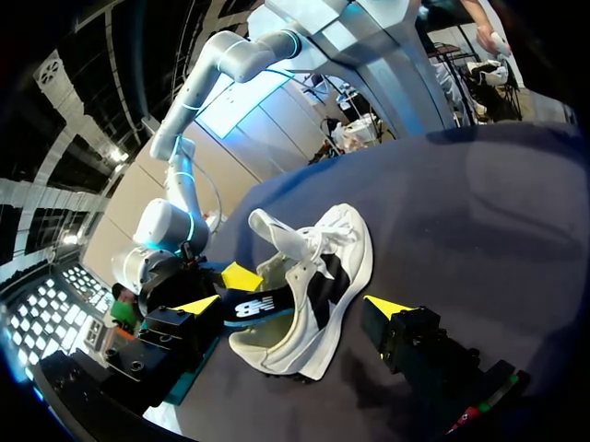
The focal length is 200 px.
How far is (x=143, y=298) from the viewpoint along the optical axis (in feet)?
0.562

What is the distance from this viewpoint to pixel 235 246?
2.331 ft

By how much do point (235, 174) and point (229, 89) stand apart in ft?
3.276

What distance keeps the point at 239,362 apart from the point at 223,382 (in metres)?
0.069

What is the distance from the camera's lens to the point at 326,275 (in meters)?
0.220

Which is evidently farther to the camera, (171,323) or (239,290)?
(239,290)

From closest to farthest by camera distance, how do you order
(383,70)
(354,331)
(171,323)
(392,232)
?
(171,323), (354,331), (392,232), (383,70)

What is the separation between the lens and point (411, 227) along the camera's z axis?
0.852 ft

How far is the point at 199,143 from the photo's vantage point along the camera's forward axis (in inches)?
73.52

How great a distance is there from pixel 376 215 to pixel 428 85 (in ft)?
2.059

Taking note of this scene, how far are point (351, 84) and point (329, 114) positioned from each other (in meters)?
2.340

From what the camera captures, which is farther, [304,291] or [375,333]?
[304,291]

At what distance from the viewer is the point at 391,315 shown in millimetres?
68

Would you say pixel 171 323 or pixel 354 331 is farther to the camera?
pixel 354 331

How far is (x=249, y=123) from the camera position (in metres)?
2.151

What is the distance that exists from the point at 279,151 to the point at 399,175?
231.2cm

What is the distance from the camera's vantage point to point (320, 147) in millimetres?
2842

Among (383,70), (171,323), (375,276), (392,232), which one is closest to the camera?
(171,323)

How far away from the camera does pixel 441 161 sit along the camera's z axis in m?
0.280

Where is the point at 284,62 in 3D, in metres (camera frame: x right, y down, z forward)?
(-0.034, -0.637, 0.559)

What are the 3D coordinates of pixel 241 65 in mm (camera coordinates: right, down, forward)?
(-132, -414, 364)

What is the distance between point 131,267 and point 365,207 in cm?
44.9

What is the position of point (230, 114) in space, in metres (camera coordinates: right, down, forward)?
(-0.660, -1.162, 1.722)
